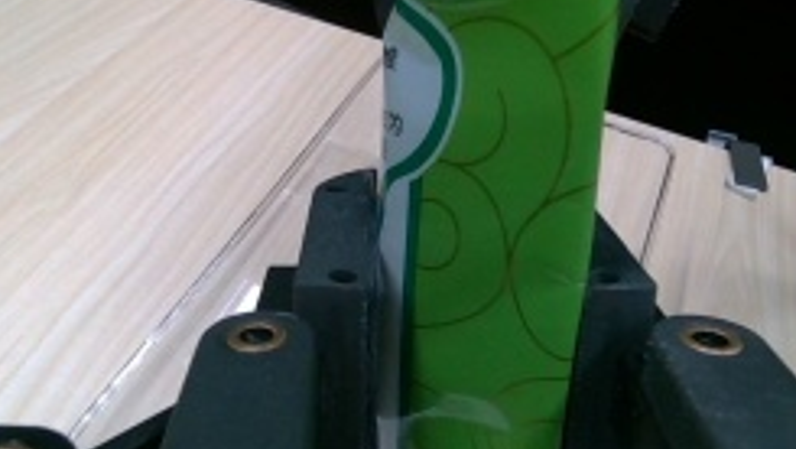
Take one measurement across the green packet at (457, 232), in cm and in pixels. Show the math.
Real span ~ 2.3 cm
Edge pixels: (382, 234), (590, 231)
Apparent span = sqrt((590 - 382)**2 + (234 - 231)**2) = 208 px
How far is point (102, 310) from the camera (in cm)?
34.2
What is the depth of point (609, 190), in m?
0.432
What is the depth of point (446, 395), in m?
0.083
